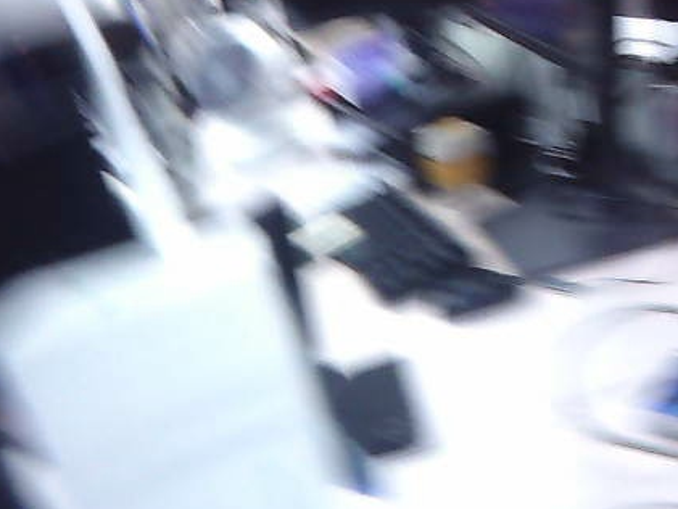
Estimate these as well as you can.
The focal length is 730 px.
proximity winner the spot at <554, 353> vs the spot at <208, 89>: spot at <554, 353>
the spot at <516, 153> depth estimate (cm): 128
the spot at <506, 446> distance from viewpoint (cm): 65
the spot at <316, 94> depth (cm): 158
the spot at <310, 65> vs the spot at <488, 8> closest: spot at <488, 8>
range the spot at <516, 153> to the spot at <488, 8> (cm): 31
